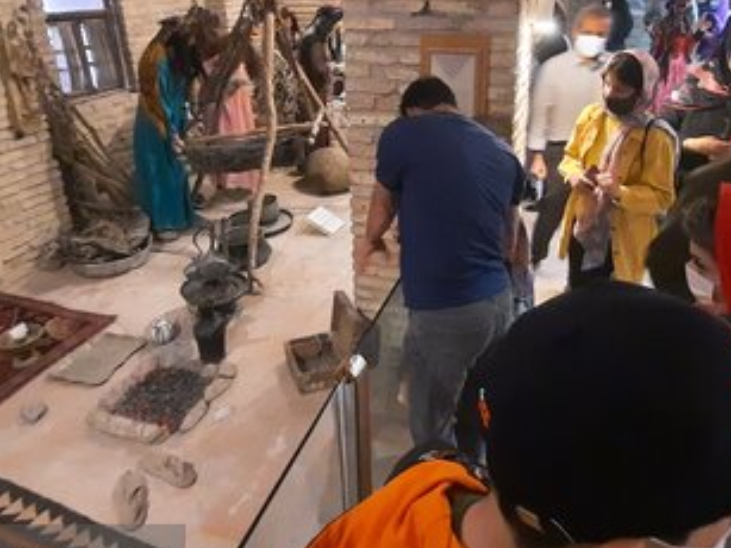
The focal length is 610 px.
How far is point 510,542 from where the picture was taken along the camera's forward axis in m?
0.86

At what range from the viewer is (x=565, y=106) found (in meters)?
4.26

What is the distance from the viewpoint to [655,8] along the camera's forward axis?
1306 cm

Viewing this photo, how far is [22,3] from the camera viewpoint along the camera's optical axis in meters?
5.99

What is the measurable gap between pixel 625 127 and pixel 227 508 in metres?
3.00

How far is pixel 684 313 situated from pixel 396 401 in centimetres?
232

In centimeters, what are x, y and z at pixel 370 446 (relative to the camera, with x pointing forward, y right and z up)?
(228, 2, -63)

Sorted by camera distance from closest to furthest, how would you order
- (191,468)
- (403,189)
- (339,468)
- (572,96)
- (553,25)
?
(339,468)
(403,189)
(191,468)
(572,96)
(553,25)

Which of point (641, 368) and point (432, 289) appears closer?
point (641, 368)

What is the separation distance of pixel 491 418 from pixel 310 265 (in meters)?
5.20

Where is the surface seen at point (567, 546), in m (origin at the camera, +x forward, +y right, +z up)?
(0.80, 0.27, -0.35)

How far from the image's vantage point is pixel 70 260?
6.00 m

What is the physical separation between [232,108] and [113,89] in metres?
1.90

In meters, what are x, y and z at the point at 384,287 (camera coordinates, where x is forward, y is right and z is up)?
(4.46, 0.15, -0.08)

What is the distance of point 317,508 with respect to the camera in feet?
6.45

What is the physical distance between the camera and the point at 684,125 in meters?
4.48

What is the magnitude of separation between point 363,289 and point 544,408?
381 cm

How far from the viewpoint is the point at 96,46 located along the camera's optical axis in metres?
7.10

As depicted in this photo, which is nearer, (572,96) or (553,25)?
(572,96)

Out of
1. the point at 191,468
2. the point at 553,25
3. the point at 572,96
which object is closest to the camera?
the point at 191,468

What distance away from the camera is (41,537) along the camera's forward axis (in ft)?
10.6

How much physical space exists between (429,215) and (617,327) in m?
1.97

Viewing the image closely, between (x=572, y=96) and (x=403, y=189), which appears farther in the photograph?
(x=572, y=96)
